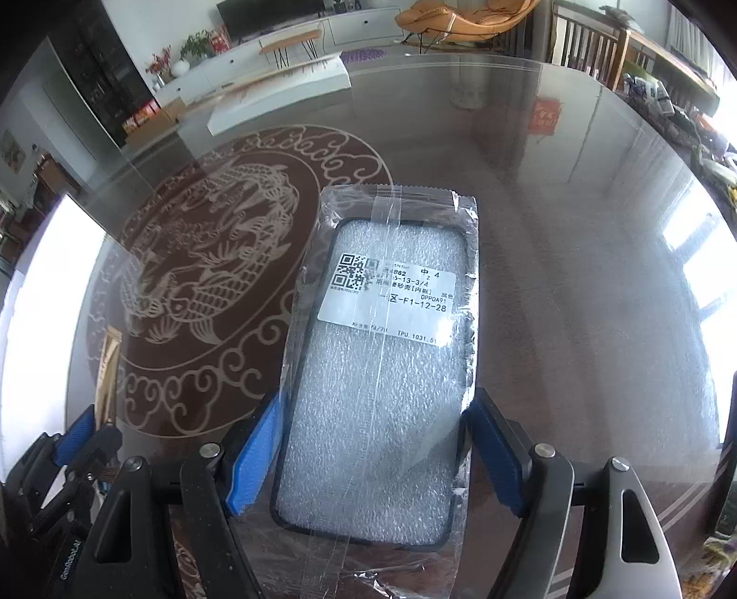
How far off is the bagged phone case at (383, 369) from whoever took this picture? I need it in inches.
4.5 in.
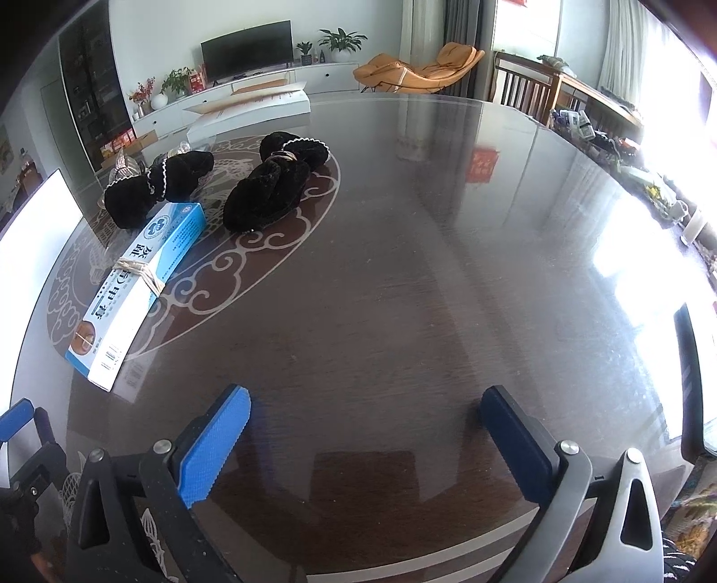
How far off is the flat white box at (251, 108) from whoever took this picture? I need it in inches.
13.1 in.
